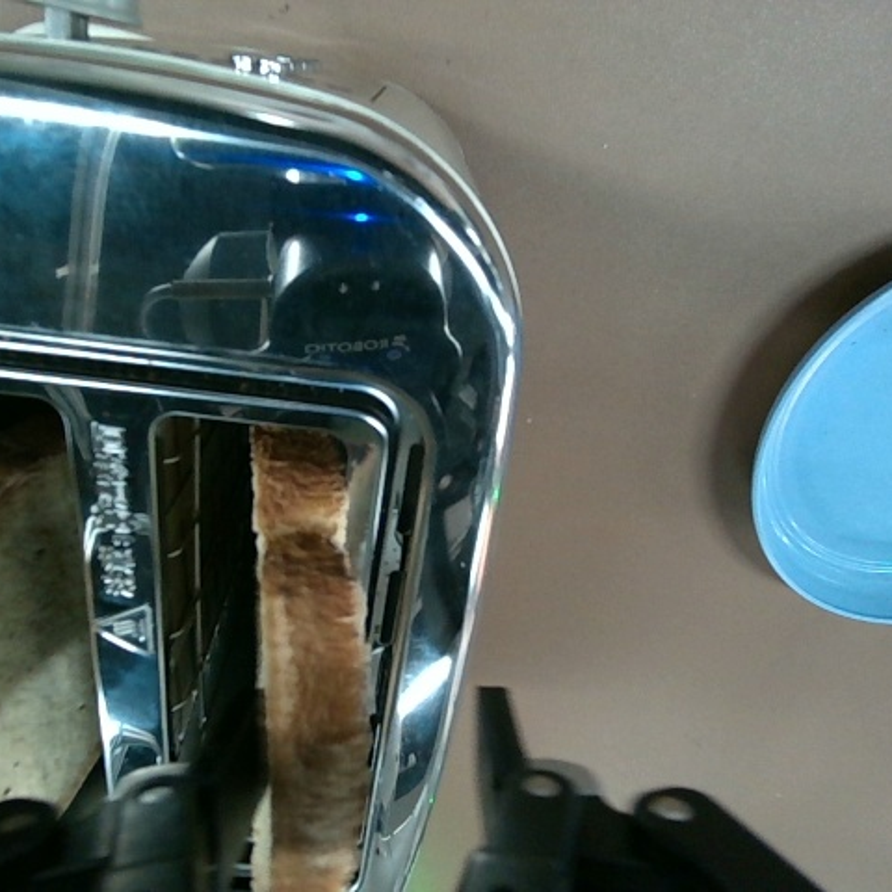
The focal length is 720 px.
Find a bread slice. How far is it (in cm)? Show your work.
Pixel: (313, 677)
Edges: (261, 659), (367, 660)
Size in pixels = √((367 − 261)² + (660 − 659)²) = 106 px
True size ≈ 1.7 cm
Distance from the camera = focal length × true size / size in pixels = 720 × 1.7 / 106 = 11.5 cm
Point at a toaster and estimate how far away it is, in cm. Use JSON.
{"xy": [177, 251], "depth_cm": 11.4}
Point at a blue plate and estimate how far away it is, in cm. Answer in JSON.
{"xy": [879, 474], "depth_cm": 34.2}
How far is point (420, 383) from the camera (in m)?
0.127
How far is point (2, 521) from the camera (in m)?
0.146
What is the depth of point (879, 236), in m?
0.295
